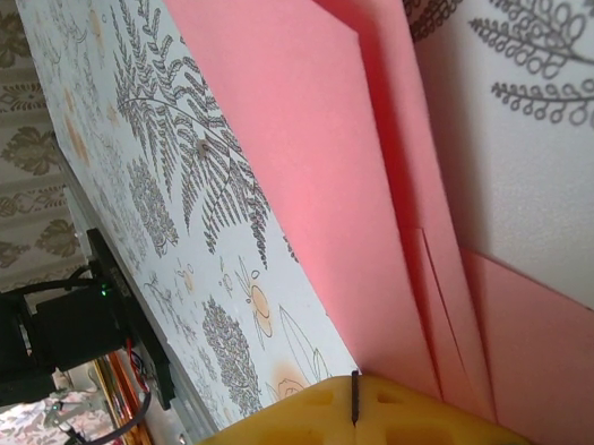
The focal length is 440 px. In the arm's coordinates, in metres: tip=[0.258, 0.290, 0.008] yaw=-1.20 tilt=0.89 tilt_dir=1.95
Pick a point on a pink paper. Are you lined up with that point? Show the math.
Pink paper: pixel (573, 376)
Where the gripper would land, going straight down: (372, 387)
Gap right in the image ≈ 0.038 m
Gap up in the image ≈ 0.032 m
Image right, in the arm's axes = (cos(yaw), sin(yaw)) = (cos(-1.20), sin(-1.20)) = (0.362, -0.932)
Image up, in the arm's axes = (-sin(yaw), cos(yaw)) = (0.932, 0.362)
Move = gap right · image right + gap up · image up = 0.038 · (0.362, -0.932) + 0.032 · (0.932, 0.362) = (0.044, -0.024) m
New position = tip + move = (0.258, 0.290) + (0.044, -0.024) = (0.302, 0.266) m
Distance to move = √(0.044² + (-0.024)²) = 0.050 m
Lined up (within 0.02 m)? 0.050 ≥ 0.02, so no
